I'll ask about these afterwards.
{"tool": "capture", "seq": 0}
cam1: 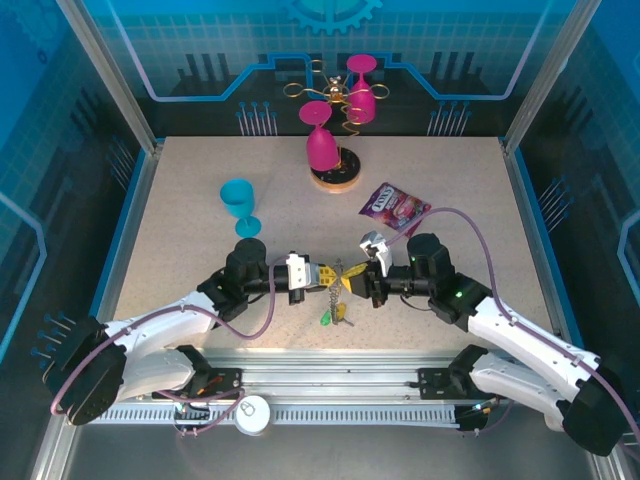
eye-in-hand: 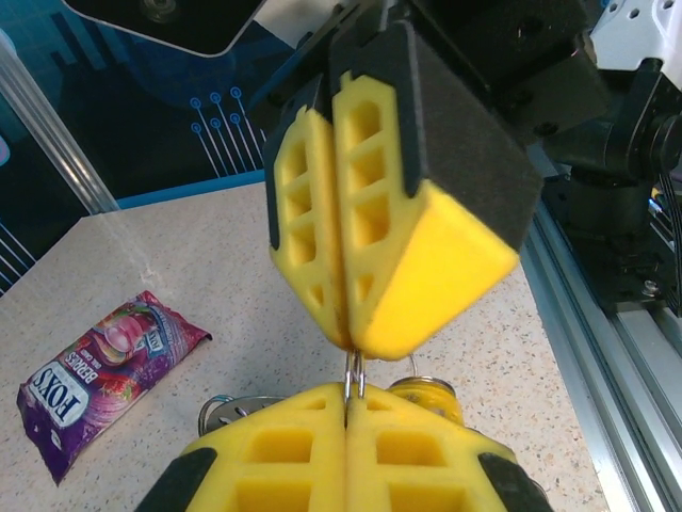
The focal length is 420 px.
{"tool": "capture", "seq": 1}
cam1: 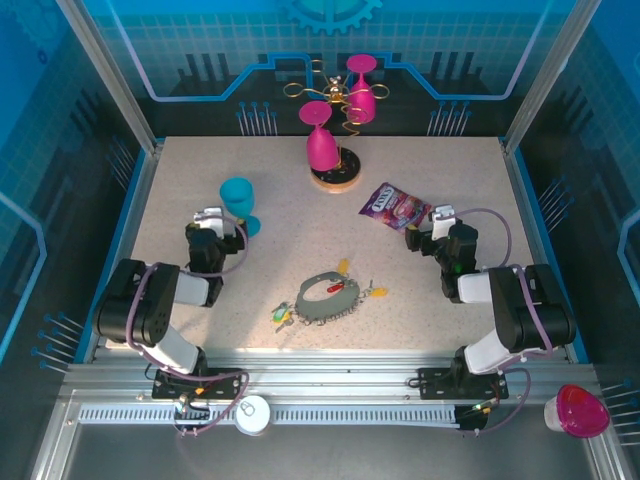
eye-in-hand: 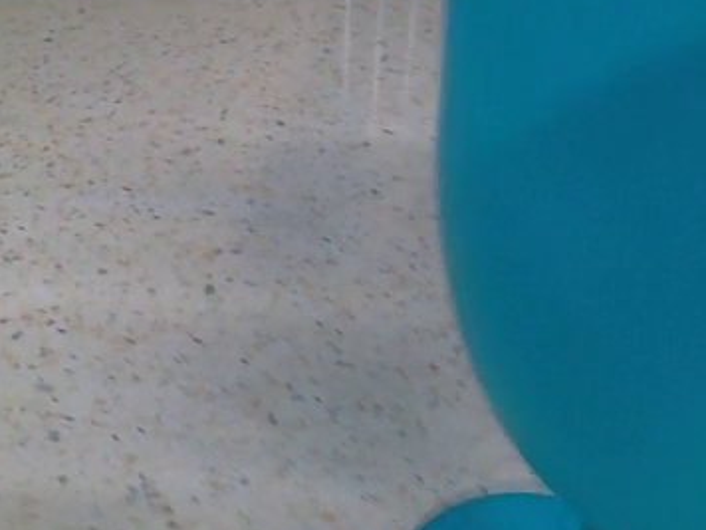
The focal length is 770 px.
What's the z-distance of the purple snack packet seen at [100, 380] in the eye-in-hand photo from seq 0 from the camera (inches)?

14.6 inches

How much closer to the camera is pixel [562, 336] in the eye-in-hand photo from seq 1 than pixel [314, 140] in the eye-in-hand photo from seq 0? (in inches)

1.4 inches

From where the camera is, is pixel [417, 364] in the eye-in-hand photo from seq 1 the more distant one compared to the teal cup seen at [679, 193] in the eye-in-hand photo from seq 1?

Yes

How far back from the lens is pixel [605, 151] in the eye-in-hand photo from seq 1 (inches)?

2.3 inches

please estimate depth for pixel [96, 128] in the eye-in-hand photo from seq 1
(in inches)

12.8 inches

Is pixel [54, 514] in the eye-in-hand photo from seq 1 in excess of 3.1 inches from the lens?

Yes

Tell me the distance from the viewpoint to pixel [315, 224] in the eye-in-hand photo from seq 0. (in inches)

4.0 inches

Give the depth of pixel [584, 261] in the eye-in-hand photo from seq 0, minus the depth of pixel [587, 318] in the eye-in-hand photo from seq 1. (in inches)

11.4 inches

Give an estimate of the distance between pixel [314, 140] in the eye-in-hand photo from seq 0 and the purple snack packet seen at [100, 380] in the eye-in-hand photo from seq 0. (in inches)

14.4 inches

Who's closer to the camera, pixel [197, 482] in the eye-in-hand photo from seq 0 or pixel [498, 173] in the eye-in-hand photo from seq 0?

Pixel [197, 482] in the eye-in-hand photo from seq 0

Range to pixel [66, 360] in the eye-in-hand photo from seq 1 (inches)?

8.8 inches

